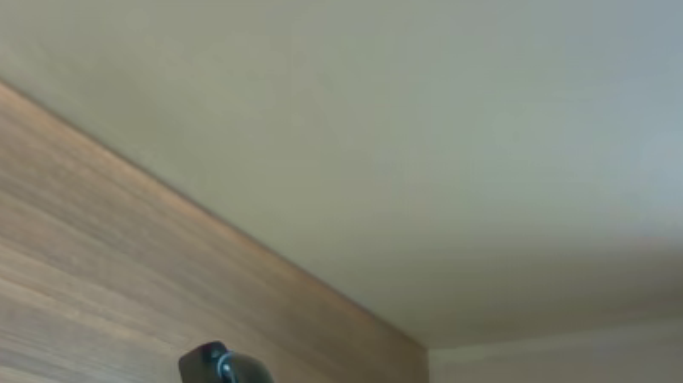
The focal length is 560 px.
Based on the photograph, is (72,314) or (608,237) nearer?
(72,314)

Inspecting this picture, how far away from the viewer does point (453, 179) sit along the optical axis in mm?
588

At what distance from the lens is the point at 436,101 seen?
1.621 ft

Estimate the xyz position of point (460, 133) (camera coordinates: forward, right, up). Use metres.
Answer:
(0.529, 0.106, 0.052)

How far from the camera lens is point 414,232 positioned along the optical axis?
678 mm

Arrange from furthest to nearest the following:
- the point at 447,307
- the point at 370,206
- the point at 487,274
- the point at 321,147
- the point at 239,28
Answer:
the point at 447,307 > the point at 487,274 > the point at 370,206 > the point at 321,147 > the point at 239,28

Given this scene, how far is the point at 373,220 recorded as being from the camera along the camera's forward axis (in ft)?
2.15

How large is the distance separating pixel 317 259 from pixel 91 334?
1.135 ft

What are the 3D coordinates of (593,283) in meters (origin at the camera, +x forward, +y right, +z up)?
(0.786, 0.337, -0.126)

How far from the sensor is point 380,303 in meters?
0.86

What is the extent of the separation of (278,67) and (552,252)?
17.51 inches

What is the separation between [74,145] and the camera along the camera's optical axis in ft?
1.63

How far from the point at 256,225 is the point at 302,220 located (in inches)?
2.30

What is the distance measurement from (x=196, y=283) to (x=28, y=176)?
0.682 feet

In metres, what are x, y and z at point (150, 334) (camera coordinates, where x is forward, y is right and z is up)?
(0.505, -0.184, -0.138)

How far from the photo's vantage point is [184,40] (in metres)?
0.43

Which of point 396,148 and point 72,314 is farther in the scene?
point 396,148

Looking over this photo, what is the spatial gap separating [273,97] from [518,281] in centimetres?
47.1

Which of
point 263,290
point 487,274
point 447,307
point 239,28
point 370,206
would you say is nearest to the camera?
point 239,28

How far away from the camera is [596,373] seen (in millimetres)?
889

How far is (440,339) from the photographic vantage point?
990mm

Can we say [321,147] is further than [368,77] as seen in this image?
Yes

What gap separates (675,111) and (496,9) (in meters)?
0.20
